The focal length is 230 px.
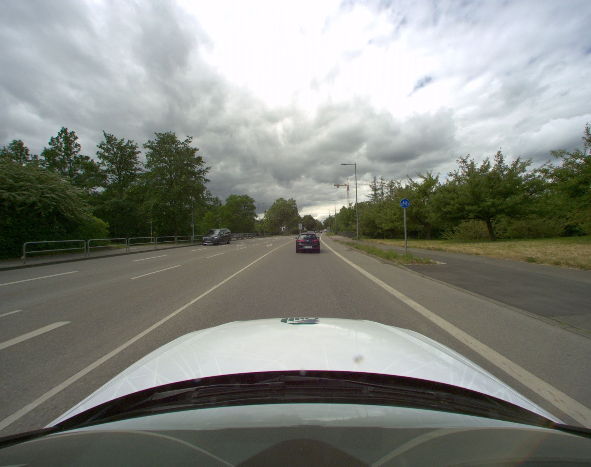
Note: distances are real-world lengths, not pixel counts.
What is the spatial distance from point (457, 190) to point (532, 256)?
936 cm

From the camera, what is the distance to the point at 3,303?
5.04 metres

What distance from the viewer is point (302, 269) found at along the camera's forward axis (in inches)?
355

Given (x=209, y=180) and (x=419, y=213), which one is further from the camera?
(x=209, y=180)

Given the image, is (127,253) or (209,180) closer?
(127,253)

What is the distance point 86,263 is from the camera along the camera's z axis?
1143 cm

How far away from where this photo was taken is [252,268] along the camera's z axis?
9.50m

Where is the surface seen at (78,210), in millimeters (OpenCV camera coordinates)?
(-15389, -1624, 16512)

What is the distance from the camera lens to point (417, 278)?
7.06 meters

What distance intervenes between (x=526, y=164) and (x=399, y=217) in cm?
1053

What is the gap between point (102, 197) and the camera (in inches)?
1227

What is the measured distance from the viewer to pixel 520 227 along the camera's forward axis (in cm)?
2565

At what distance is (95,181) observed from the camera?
31063 millimetres

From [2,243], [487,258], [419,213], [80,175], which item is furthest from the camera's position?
[80,175]

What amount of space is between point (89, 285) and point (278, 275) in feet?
17.7

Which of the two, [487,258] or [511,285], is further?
[487,258]

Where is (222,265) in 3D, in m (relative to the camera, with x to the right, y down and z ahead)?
(-3.23, 1.40, 10.35)

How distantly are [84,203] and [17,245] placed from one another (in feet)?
13.3

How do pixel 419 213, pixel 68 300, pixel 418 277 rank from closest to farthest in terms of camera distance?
pixel 68 300 → pixel 418 277 → pixel 419 213

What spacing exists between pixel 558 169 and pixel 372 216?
20.0m

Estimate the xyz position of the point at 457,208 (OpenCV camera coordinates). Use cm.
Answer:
(1071, -166, 1527)

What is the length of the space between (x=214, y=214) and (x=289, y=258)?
177 feet

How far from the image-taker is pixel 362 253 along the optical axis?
14.7 m
